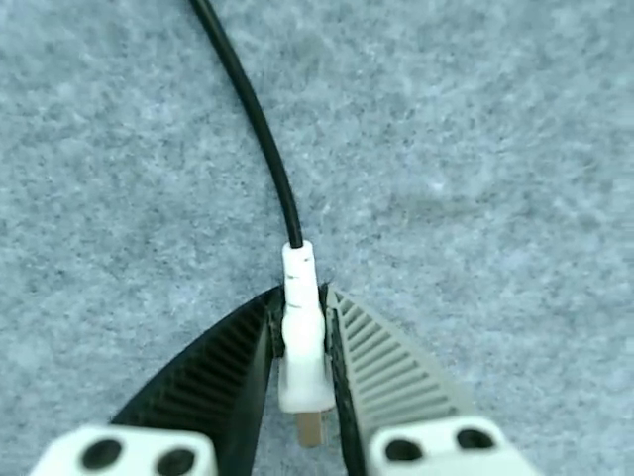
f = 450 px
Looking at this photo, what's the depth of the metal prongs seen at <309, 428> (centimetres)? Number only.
12.2
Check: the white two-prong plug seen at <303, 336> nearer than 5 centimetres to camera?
Nope.
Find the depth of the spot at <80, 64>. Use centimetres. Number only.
8.7
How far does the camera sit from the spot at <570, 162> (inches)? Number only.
4.0
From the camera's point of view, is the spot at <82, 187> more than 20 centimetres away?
Nope.
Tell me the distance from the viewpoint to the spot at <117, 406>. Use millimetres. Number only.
132
